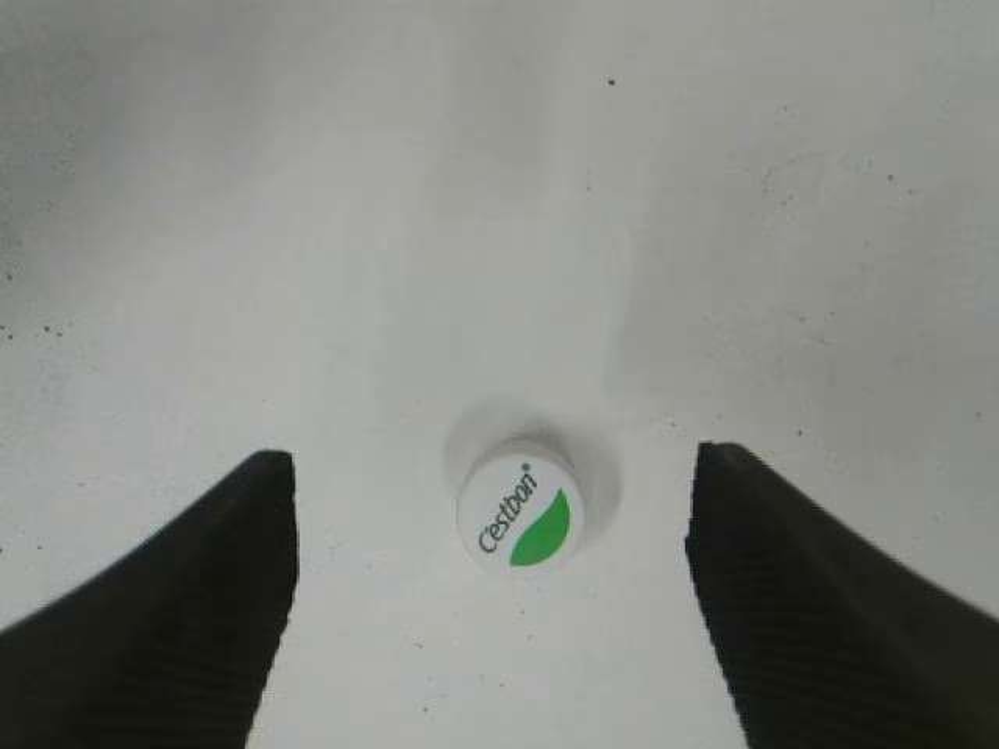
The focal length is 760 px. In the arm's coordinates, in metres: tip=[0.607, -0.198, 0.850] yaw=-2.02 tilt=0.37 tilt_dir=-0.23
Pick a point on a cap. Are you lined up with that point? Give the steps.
Cap: at (490, 523)
Going straight down, the gripper lands at: (511, 436)
Offset right in the picture ≈ -0.004 m
Offset up in the picture ≈ -0.019 m
Picture right, in the arm's axes = (cos(yaw), sin(yaw)) = (cos(-2.02), sin(-2.02)) = (-0.434, -0.901)
Picture up, in the arm's axes = (-sin(yaw), cos(yaw)) = (0.901, -0.434)
Move = offset right × picture right + offset up × picture up = -0.004 × (-0.434, -0.901) + (-0.019) × (0.901, -0.434) = (-0.015, 0.012) m
Goal = tip + move = (0.607, -0.198) + (-0.015, 0.012) = (0.592, -0.186) m
Length of the move = √((-0.015)² + 0.012²) = 0.019 m
Lined up (within 0.02 m)? 0.019 < 0.02, so yes
